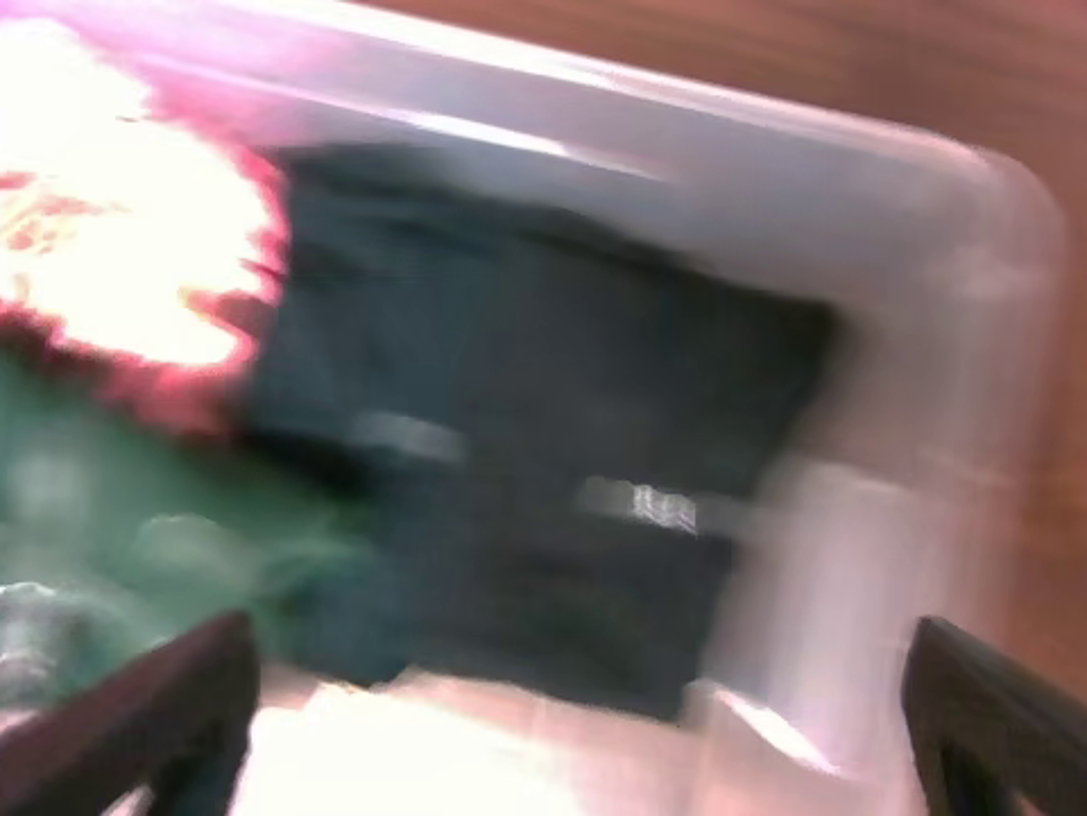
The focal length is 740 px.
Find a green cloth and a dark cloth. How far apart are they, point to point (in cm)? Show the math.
Green cloth: at (175, 536), depth ≈ 26.5 cm
Dark cloth: at (553, 388), depth ≈ 27.1 cm
Difference across the image ≈ 14.7 cm
Depth difference = 27.1 - 26.5 = 0.6 cm
Distance = √(difference across the image² + depth difference²) = √(14.7² + 0.6²) = 14.7 cm
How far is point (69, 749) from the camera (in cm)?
6.2
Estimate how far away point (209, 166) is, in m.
0.276
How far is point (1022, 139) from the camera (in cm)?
34.2
